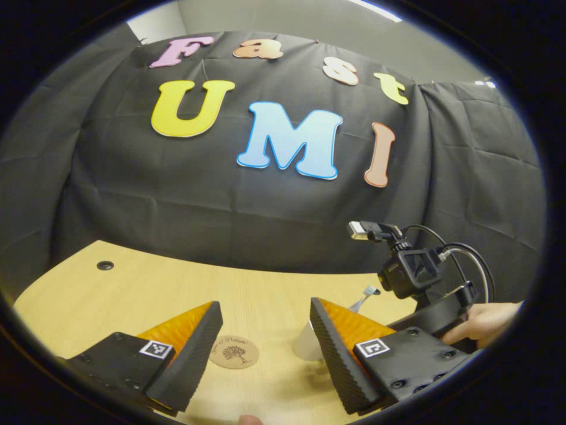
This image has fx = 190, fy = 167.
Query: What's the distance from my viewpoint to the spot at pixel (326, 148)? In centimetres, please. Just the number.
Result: 74.7
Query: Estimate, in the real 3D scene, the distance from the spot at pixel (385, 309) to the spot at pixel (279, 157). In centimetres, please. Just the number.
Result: 74.3
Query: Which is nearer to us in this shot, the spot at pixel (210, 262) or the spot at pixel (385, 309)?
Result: spot at pixel (385, 309)
